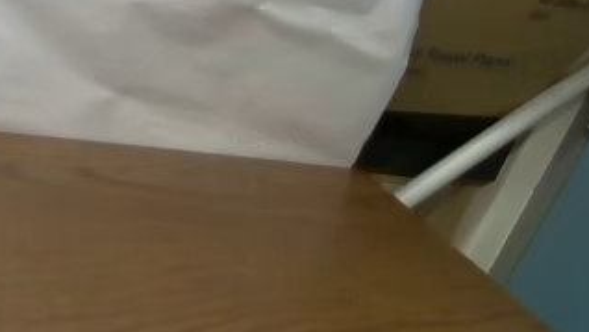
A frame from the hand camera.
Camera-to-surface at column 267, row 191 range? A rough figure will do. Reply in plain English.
Measured from the camera, the surface at column 267, row 191 is 65 cm away.
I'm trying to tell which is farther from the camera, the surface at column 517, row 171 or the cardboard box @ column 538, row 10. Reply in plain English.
Checking the surface at column 517, row 171 against the cardboard box @ column 538, row 10, the farther from the camera turns out to be the surface at column 517, row 171.
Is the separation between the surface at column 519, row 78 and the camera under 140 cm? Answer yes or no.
Yes
